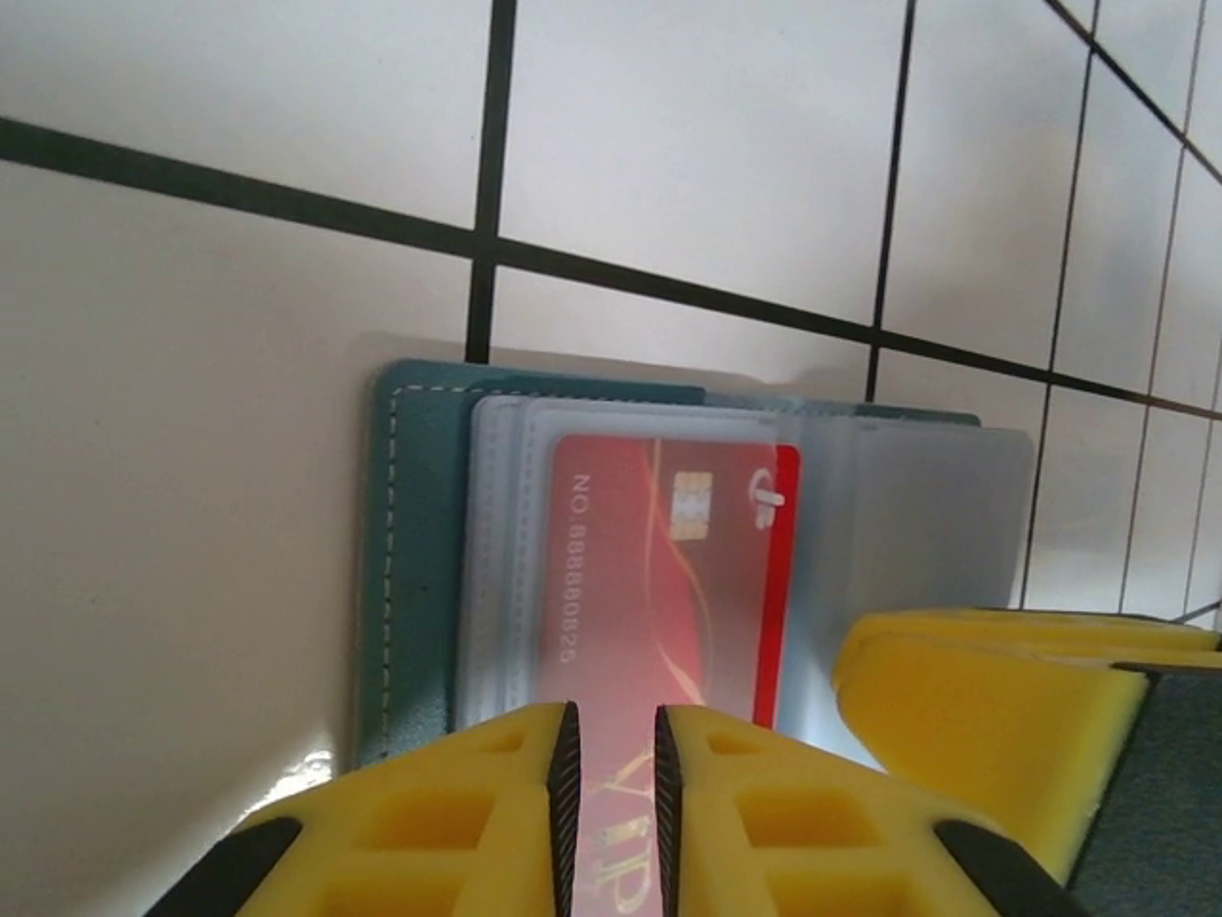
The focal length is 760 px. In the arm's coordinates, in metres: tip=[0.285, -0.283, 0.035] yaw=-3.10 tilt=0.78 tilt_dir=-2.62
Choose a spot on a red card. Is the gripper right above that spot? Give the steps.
Red card: at (669, 574)
Going straight down, the gripper lands at: (545, 698)
Gap right in the picture ≈ 0.024 m
Gap up in the picture ≈ 0.014 m
Picture right, in the arm's axes = (cos(yaw), sin(yaw)) = (cos(-3.10), sin(-3.10)) = (-0.999, -0.042)
Picture up, in the arm's axes = (-sin(yaw), cos(yaw)) = (0.042, -0.999)
Move = gap right × picture right + gap up × picture up = 0.024 × (-0.999, -0.042) + 0.014 × (0.042, -0.999) = (-0.023, -0.015) m
Goal = tip + move = (0.285, -0.283) + (-0.023, -0.015) = (0.262, -0.298) m
Length of the move = √((-0.023)² + (-0.015)²) = 0.027 m
Lined up (within 0.02 m)? 0.027 ≥ 0.02, so no
